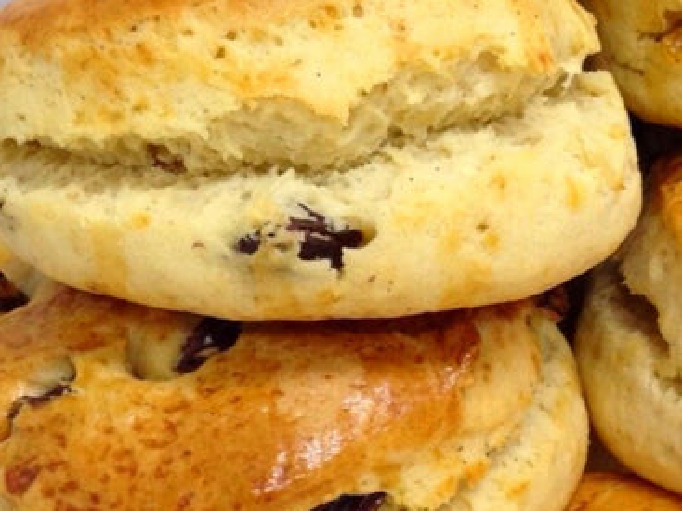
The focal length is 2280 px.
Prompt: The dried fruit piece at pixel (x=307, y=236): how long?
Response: 1.3 cm

